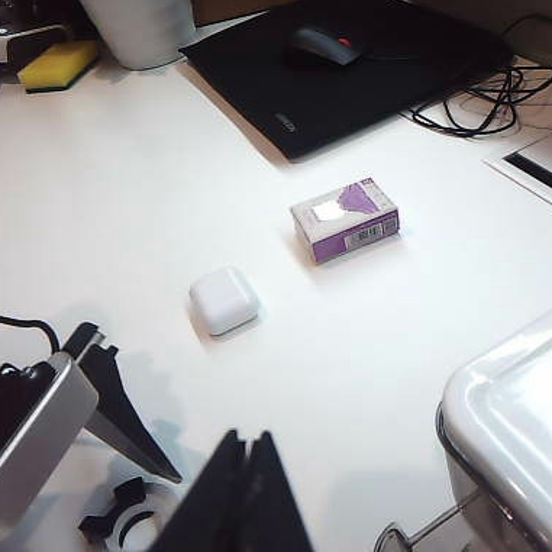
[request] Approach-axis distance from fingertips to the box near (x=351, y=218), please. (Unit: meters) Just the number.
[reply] 0.370
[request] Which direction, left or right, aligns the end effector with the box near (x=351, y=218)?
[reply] right
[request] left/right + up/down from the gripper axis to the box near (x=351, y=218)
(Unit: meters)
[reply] right 0.032 and down 0.197
